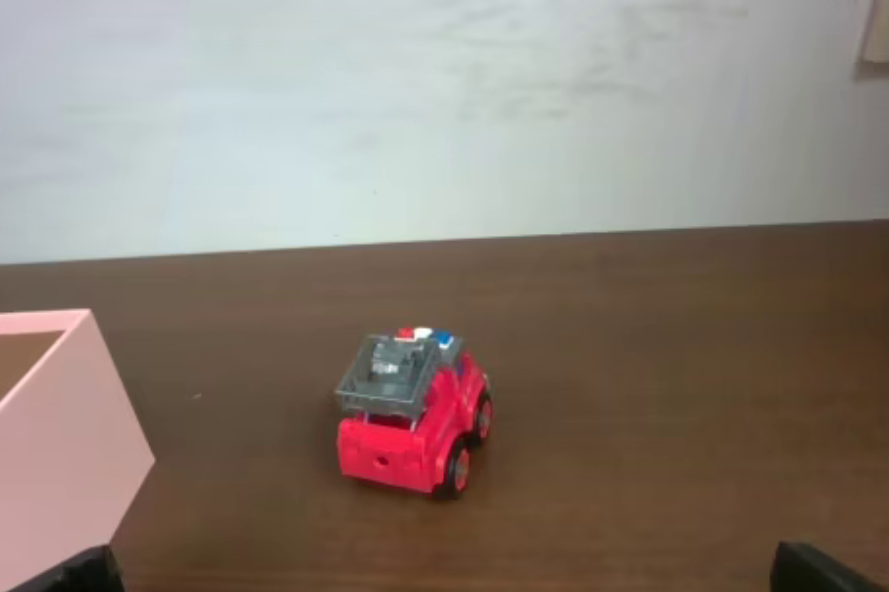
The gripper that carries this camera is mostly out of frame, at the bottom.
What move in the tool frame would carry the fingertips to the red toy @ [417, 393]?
Left 0.7 centimeters, down 7.2 centimeters and forward 19.1 centimeters
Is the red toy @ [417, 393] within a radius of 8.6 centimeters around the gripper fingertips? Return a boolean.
False
